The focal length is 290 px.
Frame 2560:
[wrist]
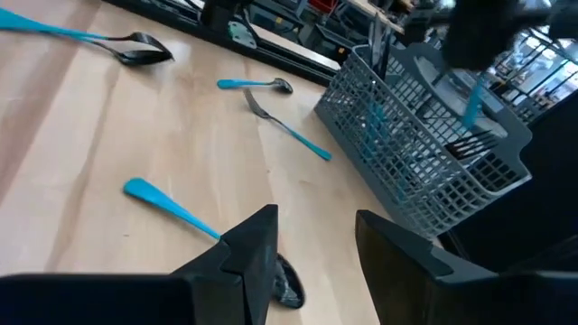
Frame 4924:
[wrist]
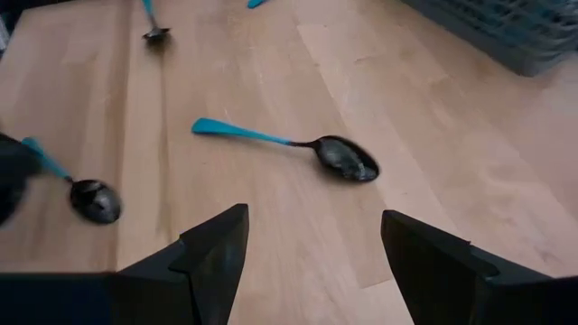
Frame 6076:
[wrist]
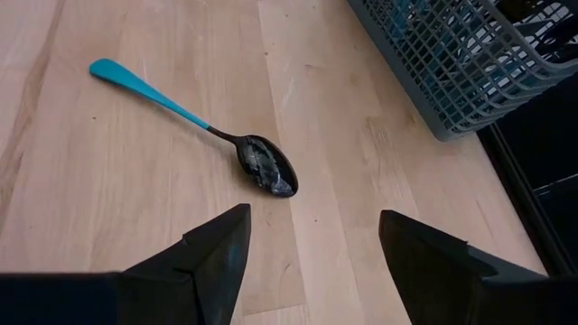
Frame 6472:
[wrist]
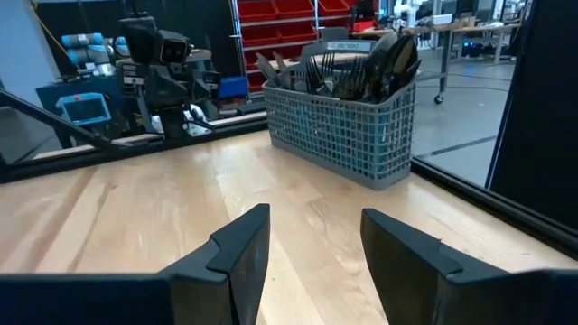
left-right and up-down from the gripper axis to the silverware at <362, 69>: Right 8.7 cm and up 3.5 cm
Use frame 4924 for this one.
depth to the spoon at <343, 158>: 26.7 cm
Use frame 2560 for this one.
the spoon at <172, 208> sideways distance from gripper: Left 11.8 cm
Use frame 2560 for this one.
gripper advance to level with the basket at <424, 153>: 29.0 cm
